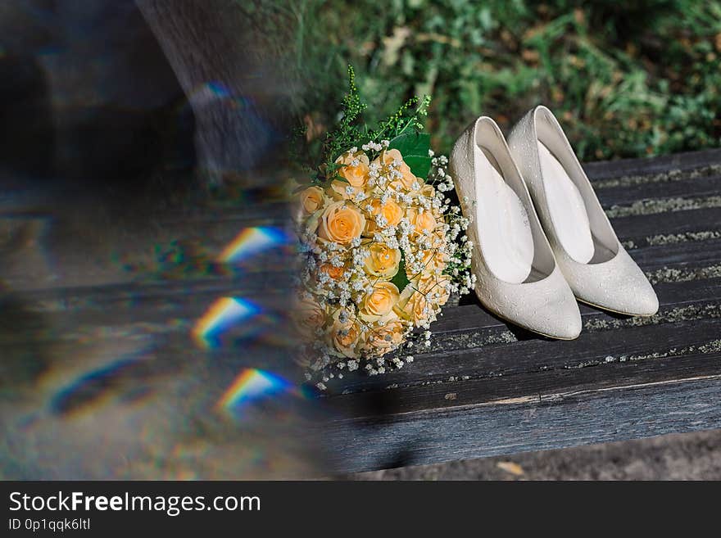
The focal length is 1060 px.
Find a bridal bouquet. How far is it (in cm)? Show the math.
Position in the image: (374, 241)
Endpoints: (355, 369), (404, 104)
Size in the image = sqrt((404 - 355)**2 + (369 - 104)**2) = 269 px
Real size ~ 25.5 cm
Depth = focal length * real size / size in the image = 1060 * 25.5 / 269 = 100.5 cm
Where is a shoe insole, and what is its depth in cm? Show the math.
Position in the image: (502, 223)
Endpoints: (476, 145), (519, 282)
Size in the image = sqrt((519 - 476)**2 + (282 - 145)**2) = 144 px
Real size ~ 15.6 cm
Depth = focal length * real size / size in the image = 1060 * 15.6 / 144 = 114.8 cm
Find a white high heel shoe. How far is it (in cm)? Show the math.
Position in the image: (509, 237)
Endpoints: (466, 129), (548, 336)
Size in the image = sqrt((548 - 466)**2 + (336 - 129)**2) = 223 px
Real size ~ 23.3 cm
Depth = focal length * real size / size in the image = 1060 * 23.3 / 223 = 110.8 cm
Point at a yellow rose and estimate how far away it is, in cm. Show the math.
Position in the image: (343, 334)
Endpoints: (341, 309), (346, 356)
Size in the image = sqrt((346 - 341)**2 + (356 - 309)**2) = 47 px
Real size ~ 4.5 cm
Depth = focal length * real size / size in the image = 1060 * 4.5 / 47 = 101.5 cm
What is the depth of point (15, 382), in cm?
81.0
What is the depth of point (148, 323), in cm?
83.9
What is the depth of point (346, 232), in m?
0.968
